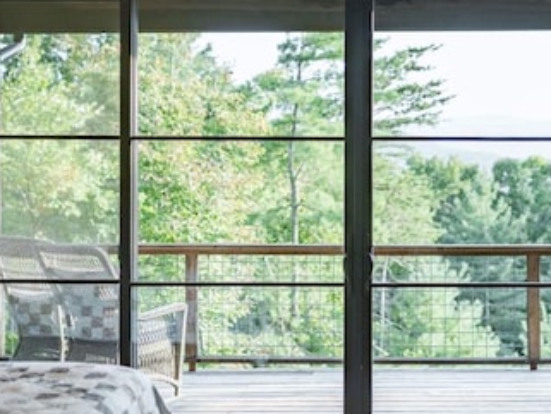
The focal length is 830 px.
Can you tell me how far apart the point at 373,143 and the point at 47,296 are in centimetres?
176

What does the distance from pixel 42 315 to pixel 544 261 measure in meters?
2.48

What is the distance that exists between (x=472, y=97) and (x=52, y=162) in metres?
2.07

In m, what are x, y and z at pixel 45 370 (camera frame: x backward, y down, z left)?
(-2.87, 0.55, 0.76)

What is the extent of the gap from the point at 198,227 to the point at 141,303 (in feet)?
1.52

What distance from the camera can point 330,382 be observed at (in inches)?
161

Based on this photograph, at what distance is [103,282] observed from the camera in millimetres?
4157

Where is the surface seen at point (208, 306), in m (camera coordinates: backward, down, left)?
(-4.15, 0.49, 0.33)

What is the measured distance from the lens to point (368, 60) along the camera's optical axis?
13.0 feet

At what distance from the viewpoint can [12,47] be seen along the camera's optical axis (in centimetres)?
417

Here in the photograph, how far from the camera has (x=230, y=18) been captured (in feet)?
13.3

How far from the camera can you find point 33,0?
4157 mm

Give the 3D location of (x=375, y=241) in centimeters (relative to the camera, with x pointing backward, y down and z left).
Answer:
(-400, 17, -49)

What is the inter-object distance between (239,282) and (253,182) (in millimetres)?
495

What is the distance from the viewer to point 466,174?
3977 millimetres

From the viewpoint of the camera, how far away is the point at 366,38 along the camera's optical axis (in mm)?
3962

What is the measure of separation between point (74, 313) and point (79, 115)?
0.96m

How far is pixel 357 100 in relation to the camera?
3.97m
